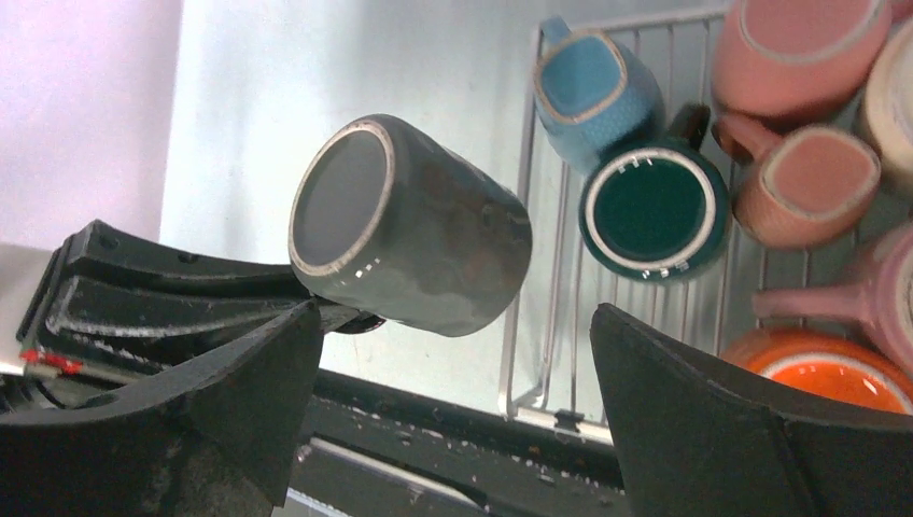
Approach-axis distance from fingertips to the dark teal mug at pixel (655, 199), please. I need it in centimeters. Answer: ~10.9 cm
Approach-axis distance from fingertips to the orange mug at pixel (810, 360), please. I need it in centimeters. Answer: ~2.0 cm
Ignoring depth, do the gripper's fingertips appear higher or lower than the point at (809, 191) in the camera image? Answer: lower
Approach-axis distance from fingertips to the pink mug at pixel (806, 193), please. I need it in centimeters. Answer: ~8.4 cm
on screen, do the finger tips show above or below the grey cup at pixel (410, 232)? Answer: below
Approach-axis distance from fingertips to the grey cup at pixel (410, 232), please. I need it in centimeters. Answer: ~3.8 cm
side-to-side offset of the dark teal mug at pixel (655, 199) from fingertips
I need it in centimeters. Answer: right: 11.2 cm
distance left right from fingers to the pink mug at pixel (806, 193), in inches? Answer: right: 6.7 in
